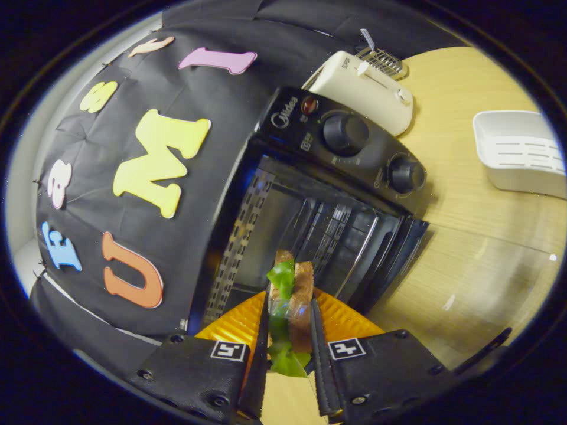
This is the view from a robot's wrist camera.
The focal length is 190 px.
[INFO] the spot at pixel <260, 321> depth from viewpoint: 9.0 centimeters
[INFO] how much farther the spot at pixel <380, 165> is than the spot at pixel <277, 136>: 3.2 centimeters
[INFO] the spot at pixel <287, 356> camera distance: 8.8 centimeters
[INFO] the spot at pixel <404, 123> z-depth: 20.2 centimeters
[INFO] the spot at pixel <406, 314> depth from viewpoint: 13.6 centimeters
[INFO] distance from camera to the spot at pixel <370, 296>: 17.2 centimeters
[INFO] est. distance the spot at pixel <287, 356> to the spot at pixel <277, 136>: 15.6 centimeters
